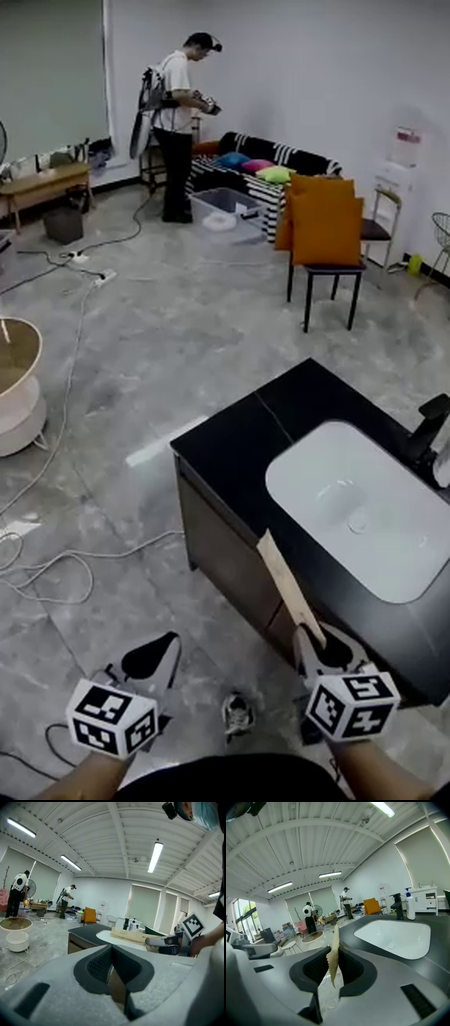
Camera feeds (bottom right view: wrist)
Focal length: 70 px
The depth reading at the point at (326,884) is 4.70 m.
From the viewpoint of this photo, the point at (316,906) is 3.96 m away.
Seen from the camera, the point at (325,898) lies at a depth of 4.77 m.
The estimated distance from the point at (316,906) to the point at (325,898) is 1.11 m.
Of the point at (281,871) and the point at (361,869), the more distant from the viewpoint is the point at (361,869).
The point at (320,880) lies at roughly 4.20 m from the camera.
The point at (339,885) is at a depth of 5.03 m.
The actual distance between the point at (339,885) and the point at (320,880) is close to 1.55 m.
